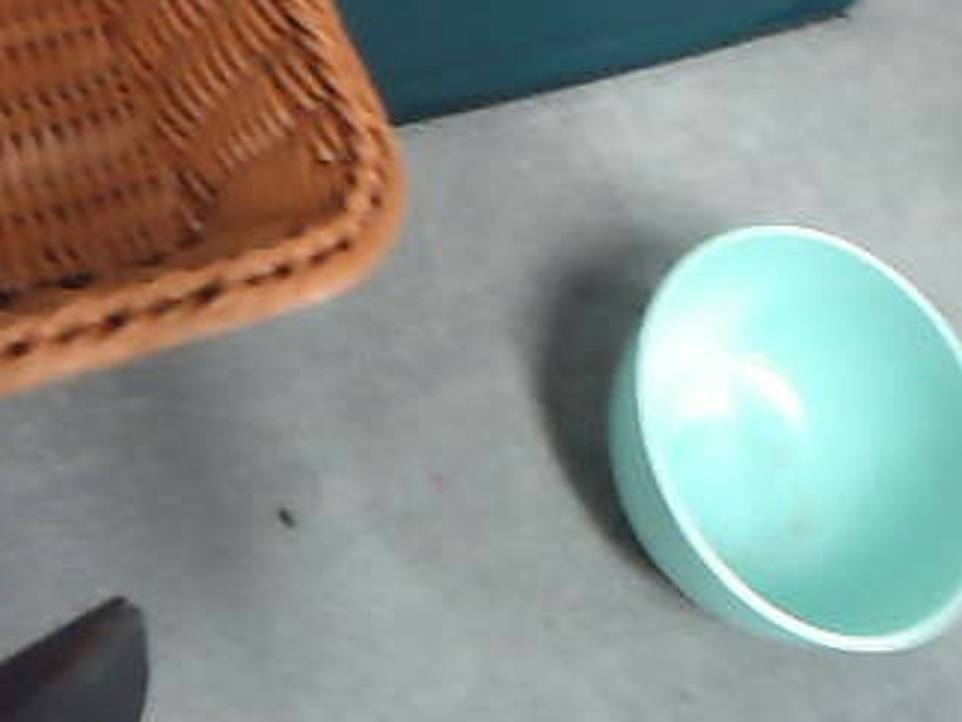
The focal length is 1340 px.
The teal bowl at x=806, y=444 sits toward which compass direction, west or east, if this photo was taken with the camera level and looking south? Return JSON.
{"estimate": "west"}
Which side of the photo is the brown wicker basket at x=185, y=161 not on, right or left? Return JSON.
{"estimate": "right"}
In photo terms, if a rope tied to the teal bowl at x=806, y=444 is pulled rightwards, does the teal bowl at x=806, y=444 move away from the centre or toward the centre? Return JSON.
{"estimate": "away from the centre"}
